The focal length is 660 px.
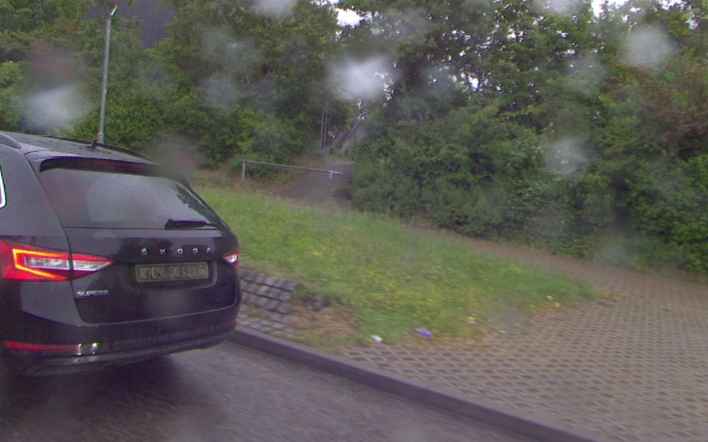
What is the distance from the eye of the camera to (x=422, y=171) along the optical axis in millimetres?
17040

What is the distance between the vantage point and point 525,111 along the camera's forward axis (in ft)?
54.1

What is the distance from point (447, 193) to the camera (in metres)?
16.4

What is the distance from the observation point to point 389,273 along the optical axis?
25.5 feet

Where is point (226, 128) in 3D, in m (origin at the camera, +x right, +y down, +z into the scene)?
(-4.52, -3.22, 23.62)

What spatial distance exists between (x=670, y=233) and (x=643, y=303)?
18.1 ft

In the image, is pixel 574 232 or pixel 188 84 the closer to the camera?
pixel 574 232

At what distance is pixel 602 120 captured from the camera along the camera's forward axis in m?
17.5

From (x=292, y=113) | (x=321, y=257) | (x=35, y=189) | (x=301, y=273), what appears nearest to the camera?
(x=35, y=189)

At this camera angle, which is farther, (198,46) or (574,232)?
(198,46)

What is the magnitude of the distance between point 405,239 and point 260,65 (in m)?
13.5

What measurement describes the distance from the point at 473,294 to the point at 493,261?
8.92 ft

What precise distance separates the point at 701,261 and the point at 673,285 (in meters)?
1.57

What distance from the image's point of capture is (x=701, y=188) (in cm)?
1374

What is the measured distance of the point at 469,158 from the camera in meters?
17.1

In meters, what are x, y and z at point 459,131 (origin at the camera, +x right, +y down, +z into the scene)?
(2.64, -2.16, 16.15)

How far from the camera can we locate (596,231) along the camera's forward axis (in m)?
15.8

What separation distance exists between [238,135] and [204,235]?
17.8m

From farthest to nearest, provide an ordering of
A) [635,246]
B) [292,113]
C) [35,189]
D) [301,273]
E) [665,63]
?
[292,113]
[665,63]
[635,246]
[301,273]
[35,189]

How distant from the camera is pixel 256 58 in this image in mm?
21987

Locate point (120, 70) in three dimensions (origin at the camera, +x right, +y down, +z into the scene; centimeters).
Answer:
(-778, -485, 2213)

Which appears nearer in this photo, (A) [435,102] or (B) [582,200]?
(B) [582,200]

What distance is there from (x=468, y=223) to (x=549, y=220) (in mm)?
2002
